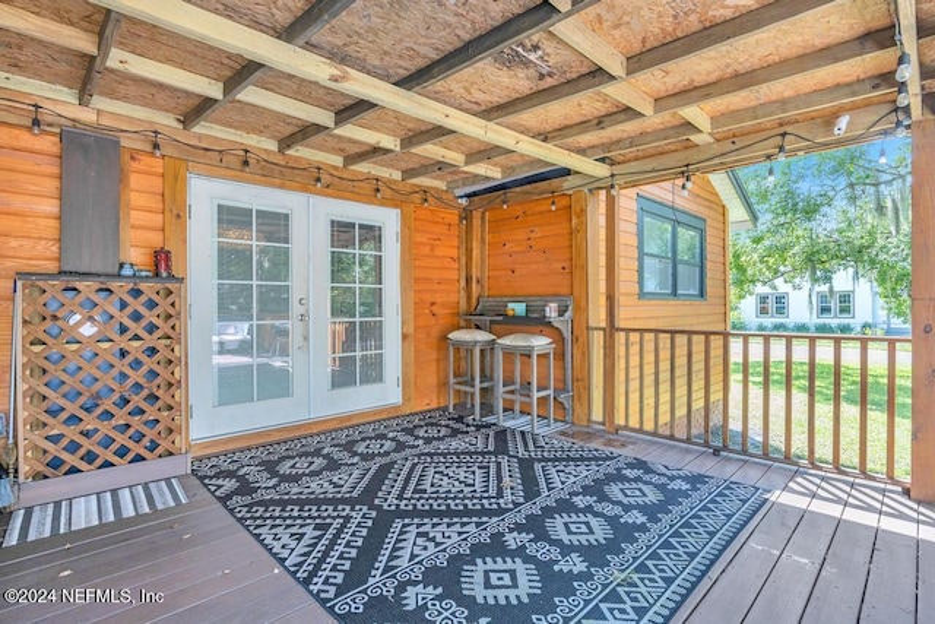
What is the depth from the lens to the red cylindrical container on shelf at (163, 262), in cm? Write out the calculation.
Edge pixels: (162, 247), (163, 277)
Actual size across the view ≈ 20.5 cm
Apparent size = √((163 − 162)² + (277 − 247)²) = 30 px
Focal length ≈ 470 px
Depth = focal length × actual size ÷ apparent size = 470 × 20.5 ÷ 30 = 321.2 cm
